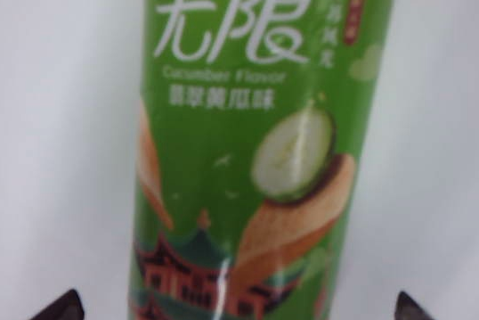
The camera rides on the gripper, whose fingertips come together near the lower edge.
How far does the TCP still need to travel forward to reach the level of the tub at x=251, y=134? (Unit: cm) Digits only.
1.8
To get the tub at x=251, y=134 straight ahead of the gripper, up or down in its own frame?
up
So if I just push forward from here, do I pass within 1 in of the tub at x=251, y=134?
no
